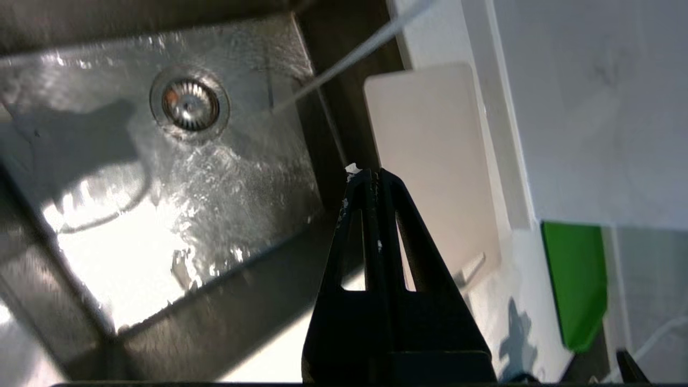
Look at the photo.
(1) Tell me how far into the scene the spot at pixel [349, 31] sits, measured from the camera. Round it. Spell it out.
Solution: fifty-six centimetres
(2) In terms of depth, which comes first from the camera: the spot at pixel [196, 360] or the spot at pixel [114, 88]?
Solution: the spot at pixel [196, 360]
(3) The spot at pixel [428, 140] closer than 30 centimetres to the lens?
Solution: no
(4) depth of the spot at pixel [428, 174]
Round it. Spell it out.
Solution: fifty-four centimetres
